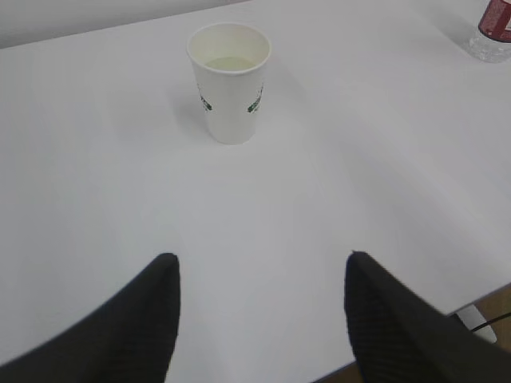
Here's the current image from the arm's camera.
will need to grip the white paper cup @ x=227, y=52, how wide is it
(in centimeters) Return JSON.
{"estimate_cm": 7.1}
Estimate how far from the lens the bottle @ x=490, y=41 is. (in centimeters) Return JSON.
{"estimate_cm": 56.5}
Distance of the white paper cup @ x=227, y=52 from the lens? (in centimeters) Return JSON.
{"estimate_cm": 44.6}
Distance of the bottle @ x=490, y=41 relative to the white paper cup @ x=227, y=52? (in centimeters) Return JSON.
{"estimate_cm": 38.9}
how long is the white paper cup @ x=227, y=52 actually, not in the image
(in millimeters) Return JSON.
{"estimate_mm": 124}
